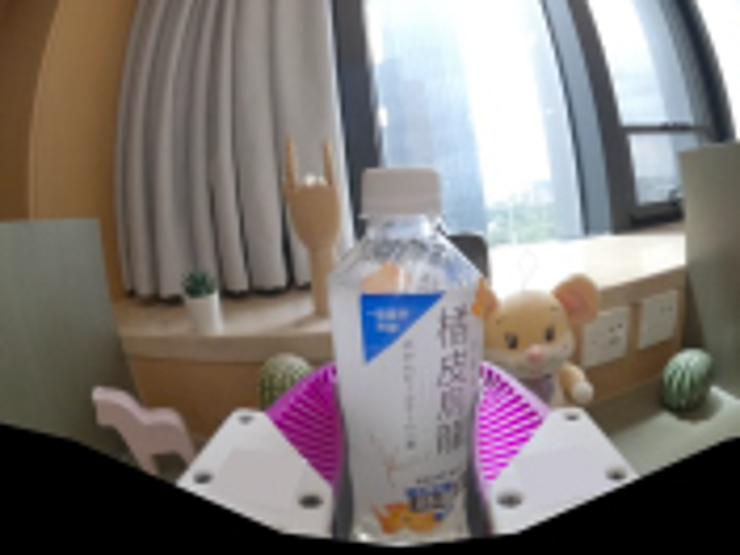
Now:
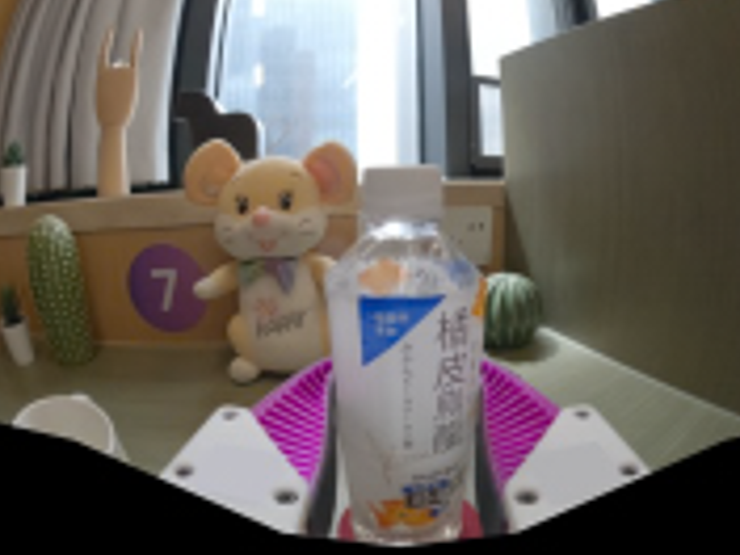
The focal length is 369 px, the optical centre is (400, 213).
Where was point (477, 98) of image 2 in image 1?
[628, 149]
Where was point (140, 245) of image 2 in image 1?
hidden
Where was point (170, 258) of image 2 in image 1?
hidden
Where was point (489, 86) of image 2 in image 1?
[637, 133]
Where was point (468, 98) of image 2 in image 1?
[621, 150]
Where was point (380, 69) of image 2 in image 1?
[536, 128]
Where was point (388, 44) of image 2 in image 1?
[539, 100]
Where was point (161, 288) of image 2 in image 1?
hidden
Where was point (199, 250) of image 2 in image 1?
hidden
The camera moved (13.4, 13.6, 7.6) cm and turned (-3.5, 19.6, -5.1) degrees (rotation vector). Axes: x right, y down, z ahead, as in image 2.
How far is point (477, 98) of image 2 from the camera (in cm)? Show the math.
Same point in image 1: (628, 149)
Lens distortion: too large to triangulate
Estimated depth ≈ 112.8 cm
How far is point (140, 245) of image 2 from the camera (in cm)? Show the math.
Same point in image 1: hidden, so can't triangulate
Estimated depth ≈ 37.8 cm
